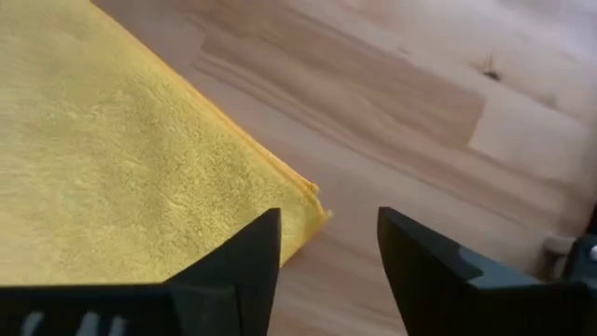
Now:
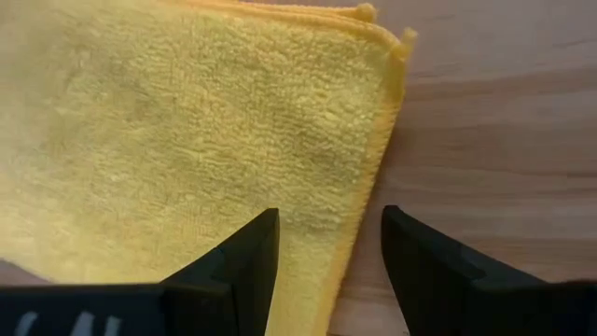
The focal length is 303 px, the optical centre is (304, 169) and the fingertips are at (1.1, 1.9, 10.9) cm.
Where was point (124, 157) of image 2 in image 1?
[101, 173]
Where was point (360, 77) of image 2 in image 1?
[297, 215]
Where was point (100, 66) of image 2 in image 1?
[136, 112]
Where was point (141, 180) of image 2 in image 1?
[104, 196]
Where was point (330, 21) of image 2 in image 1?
[296, 181]
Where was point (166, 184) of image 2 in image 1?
[128, 209]
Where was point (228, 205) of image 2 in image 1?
[169, 247]
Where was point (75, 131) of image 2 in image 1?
[73, 134]
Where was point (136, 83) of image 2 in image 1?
[159, 140]
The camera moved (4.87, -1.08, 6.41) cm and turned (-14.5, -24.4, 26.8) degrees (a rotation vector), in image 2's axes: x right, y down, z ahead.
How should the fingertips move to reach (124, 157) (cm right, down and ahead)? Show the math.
Same point in image 1: (101, 173)
Lens distortion: small
With the camera's turn undone = (101, 173) rotated by (14.5, 24.4, -26.8) degrees = (253, 153)
Parallax in x = 253 − 124 = 129 px
Pixels from centre = 253 − 304 = -51 px
Depth = (focal length × move right − pixels from centre × move ahead) / parallax = (303 × 4.87 − (-51) × 6.41) / 129 = (1475.61 − (-326.91)) / 129 = 1802.52 / 129 = 14.0 cm
Right of the camera = (x − centre x) × depth / focal length = (124 − 304) × 14.0 / 303 = -8.3 cm
Down from the camera = (y − centre y) × depth / focal length = (157 − 169) × 14.0 / 303 = -0.6 cm
Offset = (right, down, depth) − fingertips = (-8.3, -0.6, 14.0) − (1.1, 1.9, 10.9) = (-9.4, -2.5, 3.1) cm
Would closing now pinch that exact spot? no
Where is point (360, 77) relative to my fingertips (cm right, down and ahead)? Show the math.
Same point in image 1: (297, 215)
Lens distortion: small
With the camera's turn undone = (297, 215) rotated by (14.5, 24.4, -26.8) degrees = (434, 106)
Parallax in x = 434 − 360 = 74 px
Pixels from centre = 434 − 304 = 130 px
Depth = (focal length × move right − pixels from centre × move ahead) / parallax = (303 × 4.87 − 130 × 6.41) / 74 = (1475.61 − 833.3) / 74 = 642.31 / 74 = 8.7 cm
Right of the camera = (x − centre x) × depth / focal length = (360 − 304) × 8.7 / 303 = 1.6 cm
Down from the camera = (y − centre y) × depth / focal length = (77 − 169) × 8.7 / 303 = -2.6 cm
Offset = (right, down, depth) − fingertips = (1.6, -2.6, 8.7) − (1.1, 1.9, 10.9) = (0.5, -4.5, -2.2) cm
Would closing now pinch that exact spot? no
